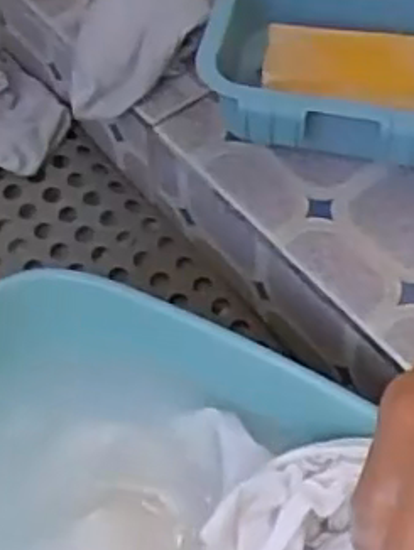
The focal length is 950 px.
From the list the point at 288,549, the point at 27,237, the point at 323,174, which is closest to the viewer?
the point at 288,549

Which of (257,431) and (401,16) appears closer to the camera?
(257,431)

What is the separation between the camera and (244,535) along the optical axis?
0.456 meters

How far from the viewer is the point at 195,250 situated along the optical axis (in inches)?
25.13

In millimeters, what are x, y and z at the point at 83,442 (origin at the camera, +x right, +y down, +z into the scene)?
(-61, 83, 491)

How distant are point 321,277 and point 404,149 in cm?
8.4

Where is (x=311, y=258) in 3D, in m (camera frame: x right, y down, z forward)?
(0.058, -0.009, 0.526)

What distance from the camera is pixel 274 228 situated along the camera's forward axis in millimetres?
535

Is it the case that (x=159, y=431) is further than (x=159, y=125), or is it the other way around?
(x=159, y=125)

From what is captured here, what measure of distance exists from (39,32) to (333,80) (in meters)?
0.214

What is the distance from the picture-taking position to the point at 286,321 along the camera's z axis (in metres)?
0.586

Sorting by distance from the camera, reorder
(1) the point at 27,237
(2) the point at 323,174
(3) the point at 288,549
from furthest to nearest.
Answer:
(1) the point at 27,237, (2) the point at 323,174, (3) the point at 288,549

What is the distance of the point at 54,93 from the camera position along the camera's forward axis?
0.682m

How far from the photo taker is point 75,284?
495mm

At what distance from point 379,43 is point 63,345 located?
10.29 inches

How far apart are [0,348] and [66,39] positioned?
232 millimetres

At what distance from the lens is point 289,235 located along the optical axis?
1.748ft

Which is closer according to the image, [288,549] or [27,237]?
[288,549]

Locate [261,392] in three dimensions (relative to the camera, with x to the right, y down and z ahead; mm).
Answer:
(27, 58, 483)

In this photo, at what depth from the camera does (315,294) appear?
525mm

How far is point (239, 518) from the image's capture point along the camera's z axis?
1.498 feet

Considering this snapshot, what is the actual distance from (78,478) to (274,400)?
0.337 feet

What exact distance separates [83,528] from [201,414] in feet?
0.259
